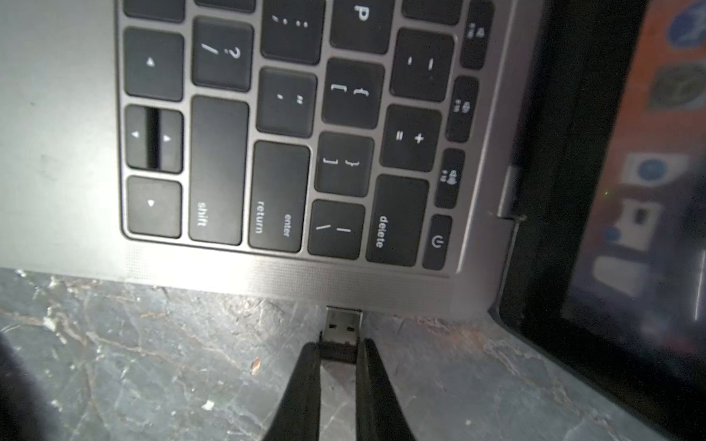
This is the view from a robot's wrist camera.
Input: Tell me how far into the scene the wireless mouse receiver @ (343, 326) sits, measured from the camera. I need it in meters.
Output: Approx. 0.098 m.
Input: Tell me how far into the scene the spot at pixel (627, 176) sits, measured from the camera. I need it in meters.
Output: Approx. 0.071 m.
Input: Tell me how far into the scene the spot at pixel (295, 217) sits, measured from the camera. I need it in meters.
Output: Approx. 0.085 m.
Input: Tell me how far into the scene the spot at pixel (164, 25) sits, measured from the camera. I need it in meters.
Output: Approx. 0.070 m.
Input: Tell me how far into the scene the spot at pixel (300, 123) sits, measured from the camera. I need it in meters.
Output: Approx. 0.079 m.
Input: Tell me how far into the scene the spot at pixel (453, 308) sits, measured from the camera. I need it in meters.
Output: Approx. 0.095 m.
